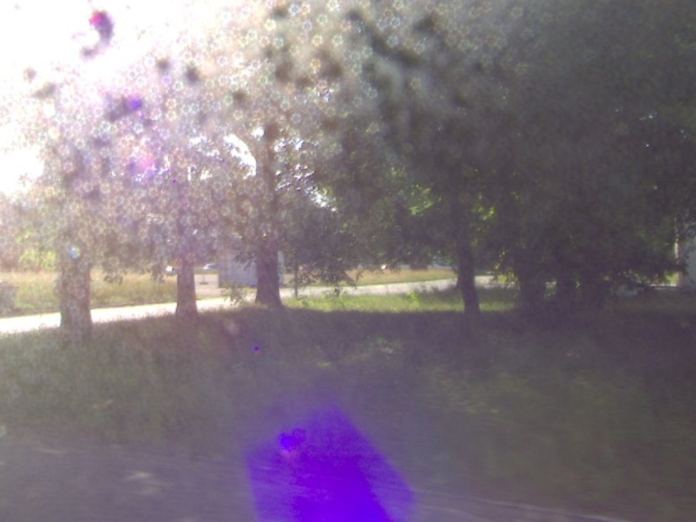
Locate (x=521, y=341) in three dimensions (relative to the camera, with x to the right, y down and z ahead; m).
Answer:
(2.55, 1.17, 14.13)

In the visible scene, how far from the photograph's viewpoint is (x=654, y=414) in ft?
24.3

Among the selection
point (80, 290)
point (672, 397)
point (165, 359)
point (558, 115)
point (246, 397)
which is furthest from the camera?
point (80, 290)

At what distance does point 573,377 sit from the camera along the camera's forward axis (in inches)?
399

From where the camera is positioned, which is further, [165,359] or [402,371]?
[165,359]

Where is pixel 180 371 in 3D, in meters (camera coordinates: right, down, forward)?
(-1.92, 1.21, 9.95)

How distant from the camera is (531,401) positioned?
8.43 m

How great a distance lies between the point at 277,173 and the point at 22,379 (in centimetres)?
1368

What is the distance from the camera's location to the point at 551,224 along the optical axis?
12.4 m

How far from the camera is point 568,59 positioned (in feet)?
36.0

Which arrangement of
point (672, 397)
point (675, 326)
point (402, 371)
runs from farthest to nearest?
1. point (675, 326)
2. point (402, 371)
3. point (672, 397)

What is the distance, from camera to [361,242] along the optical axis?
23945 mm

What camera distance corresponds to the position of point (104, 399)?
7715mm

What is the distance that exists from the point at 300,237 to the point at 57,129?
15.3 metres

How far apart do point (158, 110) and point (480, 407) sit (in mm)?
4688

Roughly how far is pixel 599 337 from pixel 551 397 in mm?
7188

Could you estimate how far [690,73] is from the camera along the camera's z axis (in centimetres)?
1721

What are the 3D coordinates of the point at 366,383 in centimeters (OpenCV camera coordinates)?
(15, 117, 901)

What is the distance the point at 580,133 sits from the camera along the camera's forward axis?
15.6 meters

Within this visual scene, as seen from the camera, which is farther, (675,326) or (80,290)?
(675,326)

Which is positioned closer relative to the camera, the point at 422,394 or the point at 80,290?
the point at 422,394

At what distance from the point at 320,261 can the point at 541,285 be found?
6.51m

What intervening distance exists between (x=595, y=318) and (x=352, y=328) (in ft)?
15.7
